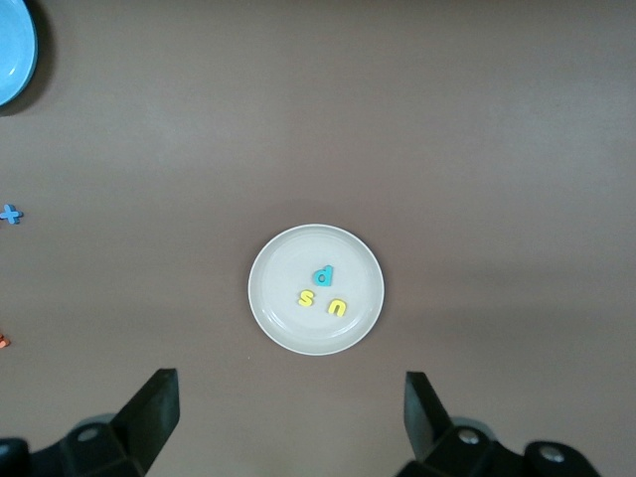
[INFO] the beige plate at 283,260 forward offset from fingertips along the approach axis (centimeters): 41
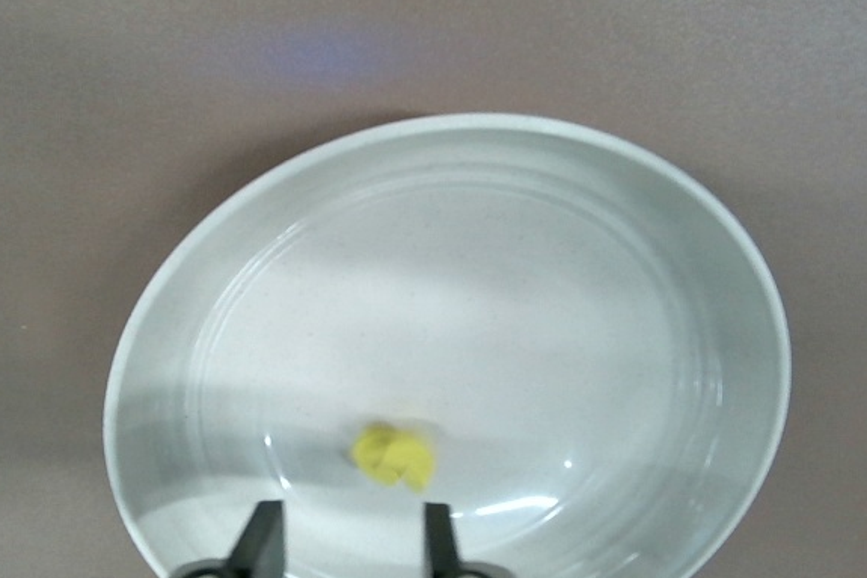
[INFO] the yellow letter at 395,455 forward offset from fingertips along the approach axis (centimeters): 2
